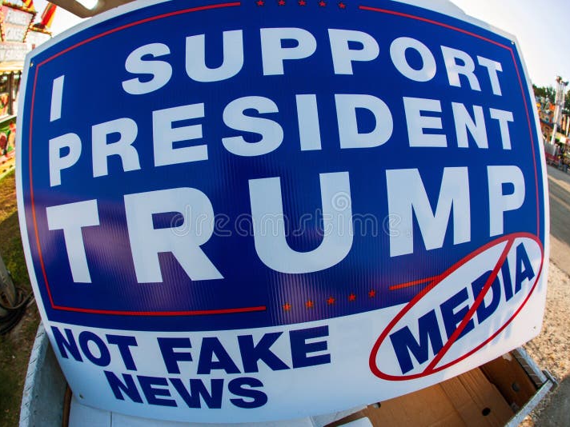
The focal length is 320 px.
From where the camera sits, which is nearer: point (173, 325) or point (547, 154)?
point (173, 325)

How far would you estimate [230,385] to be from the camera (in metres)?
2.31

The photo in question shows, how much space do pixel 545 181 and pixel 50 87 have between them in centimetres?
423

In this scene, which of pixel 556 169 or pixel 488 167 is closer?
pixel 488 167

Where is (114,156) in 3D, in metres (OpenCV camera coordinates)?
(-1.15, -0.38, 2.19)

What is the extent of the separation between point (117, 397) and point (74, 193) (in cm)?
159

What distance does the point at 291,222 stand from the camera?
81.1 inches

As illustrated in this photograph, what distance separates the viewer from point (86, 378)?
2.59m

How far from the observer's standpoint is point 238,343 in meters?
2.16

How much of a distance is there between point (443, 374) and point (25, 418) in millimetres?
3160

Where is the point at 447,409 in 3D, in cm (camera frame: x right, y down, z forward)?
(163, 198, 320)

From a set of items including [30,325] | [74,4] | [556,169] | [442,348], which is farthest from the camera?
[556,169]

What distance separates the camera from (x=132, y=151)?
2160 mm

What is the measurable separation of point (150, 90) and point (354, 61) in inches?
57.1

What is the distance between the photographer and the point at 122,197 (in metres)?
2.14

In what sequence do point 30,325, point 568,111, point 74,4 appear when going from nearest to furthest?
point 74,4 < point 30,325 < point 568,111

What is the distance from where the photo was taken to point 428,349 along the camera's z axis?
7.96ft

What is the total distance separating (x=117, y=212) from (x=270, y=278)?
1.11m

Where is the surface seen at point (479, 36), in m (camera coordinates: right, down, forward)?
(1.73, -1.58, 2.82)

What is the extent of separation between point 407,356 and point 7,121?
1234 cm

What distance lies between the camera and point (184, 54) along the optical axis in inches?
90.0

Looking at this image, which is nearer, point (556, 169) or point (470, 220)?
point (470, 220)

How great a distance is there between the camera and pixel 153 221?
2110mm
